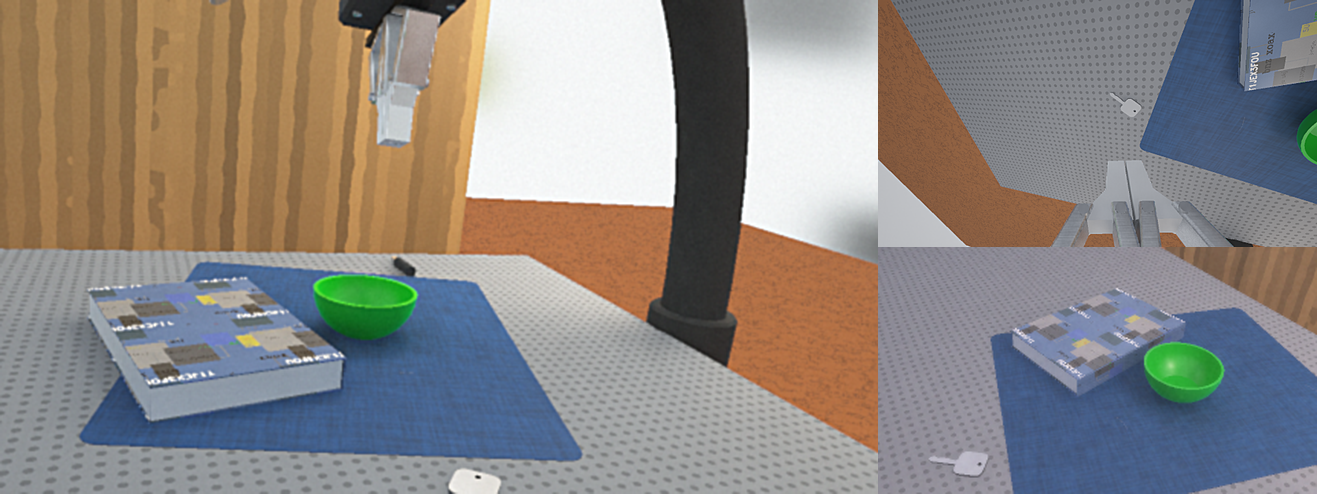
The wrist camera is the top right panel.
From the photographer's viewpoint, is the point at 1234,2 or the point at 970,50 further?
the point at 970,50

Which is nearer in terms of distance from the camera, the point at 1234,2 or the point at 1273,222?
the point at 1234,2

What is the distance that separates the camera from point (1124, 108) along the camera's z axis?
29.6 cm

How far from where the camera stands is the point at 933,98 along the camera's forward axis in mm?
1599

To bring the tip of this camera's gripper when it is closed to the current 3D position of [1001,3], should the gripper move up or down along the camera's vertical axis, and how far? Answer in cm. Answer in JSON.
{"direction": "up", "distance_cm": 20.5}

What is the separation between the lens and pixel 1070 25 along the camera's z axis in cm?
25.3

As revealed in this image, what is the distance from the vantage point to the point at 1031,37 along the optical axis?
0.280m

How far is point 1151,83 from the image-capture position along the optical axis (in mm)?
264

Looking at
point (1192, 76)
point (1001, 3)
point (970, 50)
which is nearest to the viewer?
point (1192, 76)

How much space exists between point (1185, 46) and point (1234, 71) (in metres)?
0.070

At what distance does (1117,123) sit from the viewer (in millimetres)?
321

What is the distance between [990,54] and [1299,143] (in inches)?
18.71

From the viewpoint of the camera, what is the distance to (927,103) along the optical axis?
166.1cm

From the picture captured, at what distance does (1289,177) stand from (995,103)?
0.553 metres

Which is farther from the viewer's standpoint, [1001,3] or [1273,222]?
[1273,222]

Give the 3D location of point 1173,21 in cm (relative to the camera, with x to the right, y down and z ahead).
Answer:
(9.3, -12.4, 21.6)

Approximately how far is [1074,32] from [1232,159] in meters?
0.321

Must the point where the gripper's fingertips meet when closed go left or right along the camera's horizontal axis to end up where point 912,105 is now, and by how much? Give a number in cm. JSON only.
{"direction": "left", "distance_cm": 184.6}

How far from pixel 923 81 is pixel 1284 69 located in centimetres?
215.5

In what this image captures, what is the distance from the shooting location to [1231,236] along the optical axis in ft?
1.287

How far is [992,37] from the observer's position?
0.987 feet

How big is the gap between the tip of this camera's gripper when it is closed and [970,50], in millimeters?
376

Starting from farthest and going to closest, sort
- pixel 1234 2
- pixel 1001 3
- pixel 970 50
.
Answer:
1. pixel 970 50
2. pixel 1001 3
3. pixel 1234 2

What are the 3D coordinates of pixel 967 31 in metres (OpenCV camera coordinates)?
(-0.225, -0.160, 0.309)

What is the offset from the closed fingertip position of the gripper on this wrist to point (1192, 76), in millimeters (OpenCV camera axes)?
(115, -89, 142)

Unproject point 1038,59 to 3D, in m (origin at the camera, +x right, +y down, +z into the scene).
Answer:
(-0.098, -0.108, 0.297)

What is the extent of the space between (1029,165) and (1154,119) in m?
0.353
